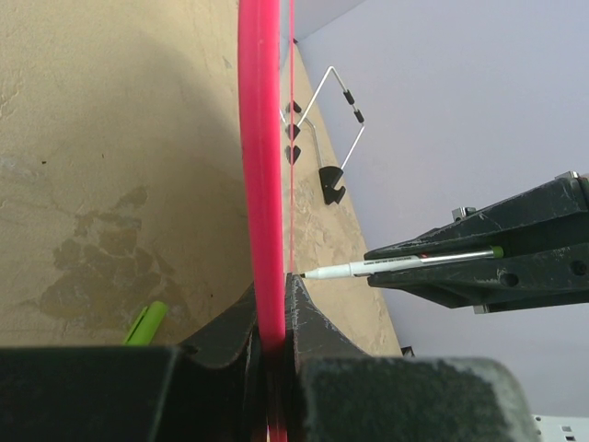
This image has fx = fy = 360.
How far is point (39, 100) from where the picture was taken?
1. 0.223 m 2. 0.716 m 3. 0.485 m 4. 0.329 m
1

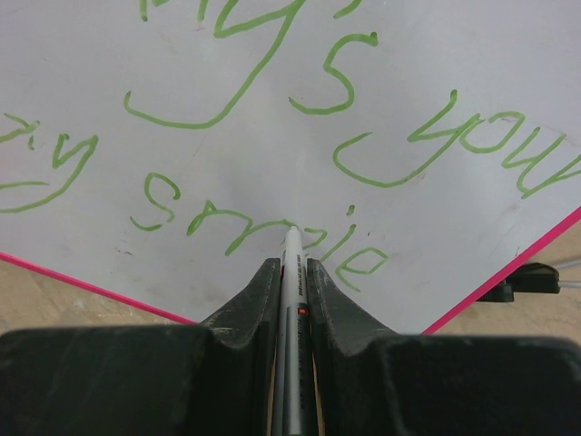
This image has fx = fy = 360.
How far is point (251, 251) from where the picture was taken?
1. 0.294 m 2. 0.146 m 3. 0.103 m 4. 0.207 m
4

